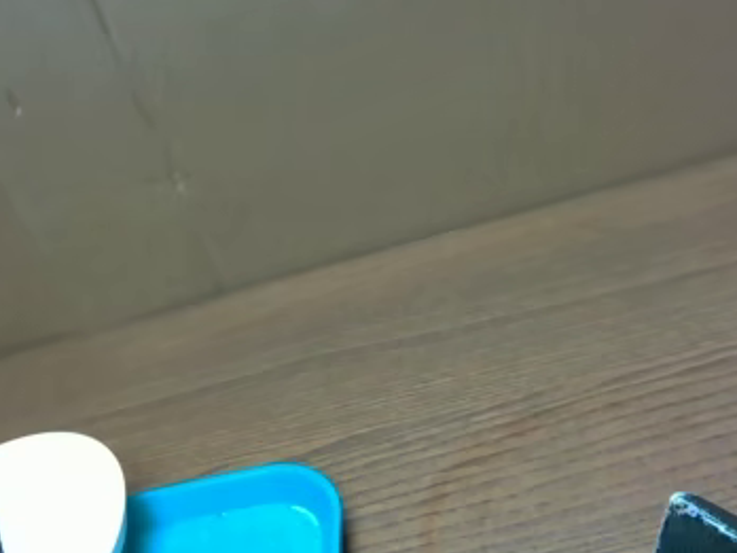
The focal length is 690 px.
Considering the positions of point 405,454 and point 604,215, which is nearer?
point 405,454

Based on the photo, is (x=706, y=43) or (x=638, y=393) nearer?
(x=638, y=393)

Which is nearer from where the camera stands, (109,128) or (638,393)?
(638,393)

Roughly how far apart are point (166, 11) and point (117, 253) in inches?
8.74

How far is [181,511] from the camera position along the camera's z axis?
381 millimetres

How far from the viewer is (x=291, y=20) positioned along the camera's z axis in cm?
51.6

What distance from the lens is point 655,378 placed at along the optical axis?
1.237 feet

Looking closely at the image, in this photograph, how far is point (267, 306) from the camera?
0.60 m

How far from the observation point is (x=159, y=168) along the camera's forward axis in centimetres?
57.5

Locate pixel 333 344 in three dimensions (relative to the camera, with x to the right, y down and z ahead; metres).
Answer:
(-0.027, 0.050, 0.506)

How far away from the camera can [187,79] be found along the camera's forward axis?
0.54m

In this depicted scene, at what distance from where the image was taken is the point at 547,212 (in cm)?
59.5

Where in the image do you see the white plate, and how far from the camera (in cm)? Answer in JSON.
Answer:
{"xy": [26, 503], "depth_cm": 41.0}

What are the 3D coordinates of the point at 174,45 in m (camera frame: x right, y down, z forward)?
(-0.151, -0.180, 0.525)

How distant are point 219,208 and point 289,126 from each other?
9.9 centimetres

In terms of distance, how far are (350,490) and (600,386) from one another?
0.484 ft

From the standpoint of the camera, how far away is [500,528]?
0.32 m

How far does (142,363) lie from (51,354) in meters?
0.14

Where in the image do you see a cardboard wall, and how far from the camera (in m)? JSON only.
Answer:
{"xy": [286, 90], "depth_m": 0.543}
